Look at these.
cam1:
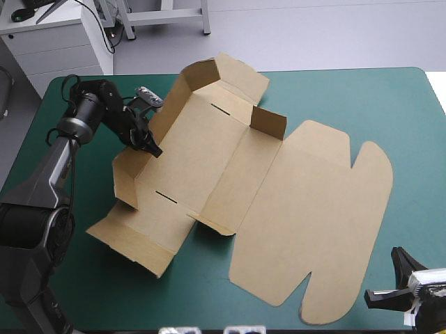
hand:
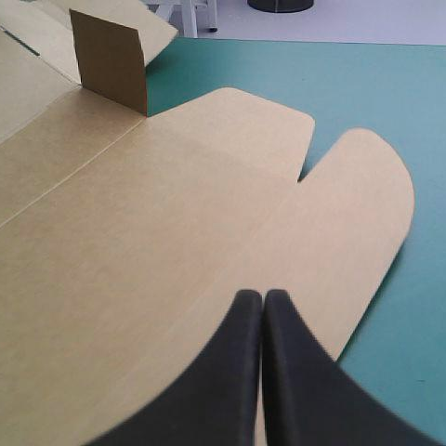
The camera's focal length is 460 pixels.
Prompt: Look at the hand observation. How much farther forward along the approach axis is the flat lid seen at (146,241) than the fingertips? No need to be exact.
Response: 22cm

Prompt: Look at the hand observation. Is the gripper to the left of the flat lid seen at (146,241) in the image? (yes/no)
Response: No

